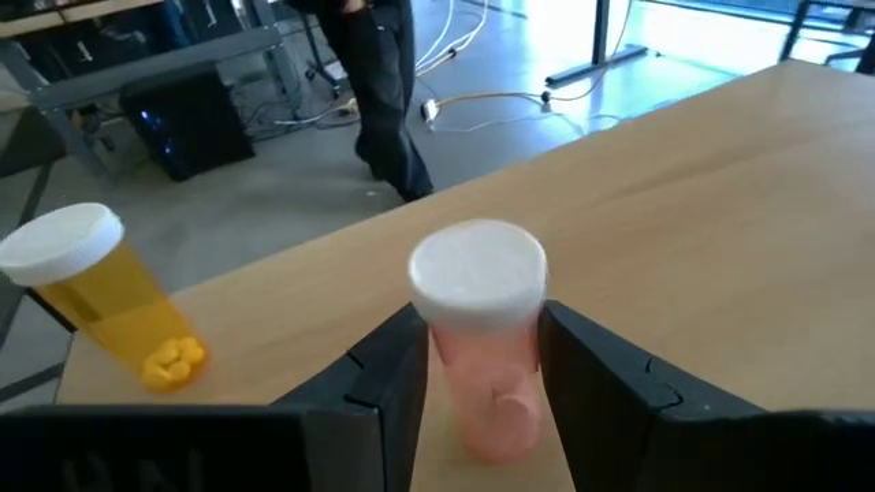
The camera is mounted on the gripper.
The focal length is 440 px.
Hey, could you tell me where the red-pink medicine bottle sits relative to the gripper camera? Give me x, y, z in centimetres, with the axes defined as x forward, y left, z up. 9.3, -0.8, -0.3
